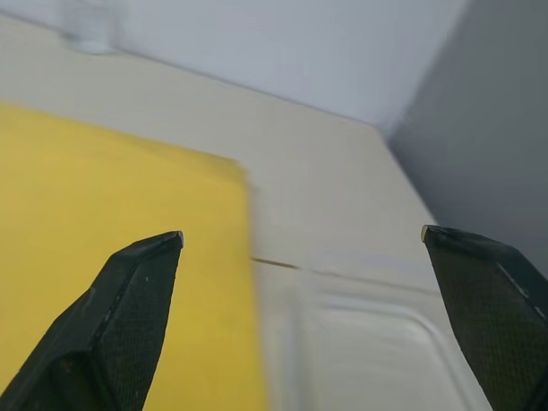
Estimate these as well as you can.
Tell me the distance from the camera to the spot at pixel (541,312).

About 6.0 cm

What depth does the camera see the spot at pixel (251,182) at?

About 37.3 cm

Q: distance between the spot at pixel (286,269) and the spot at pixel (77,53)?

About 43.1 cm

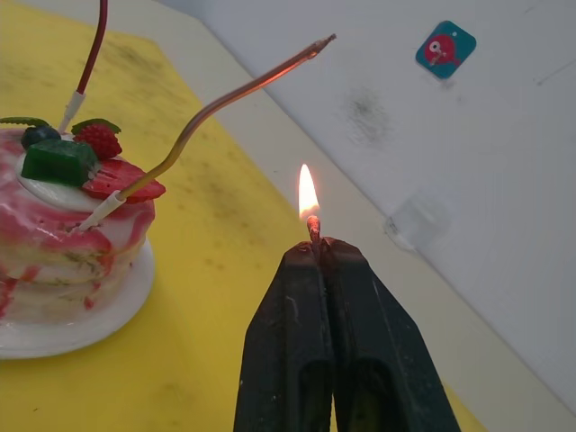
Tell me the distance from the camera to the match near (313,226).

About 10.5 cm

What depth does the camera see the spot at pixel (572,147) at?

About 48.7 cm

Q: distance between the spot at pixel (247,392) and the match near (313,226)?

About 5.6 cm

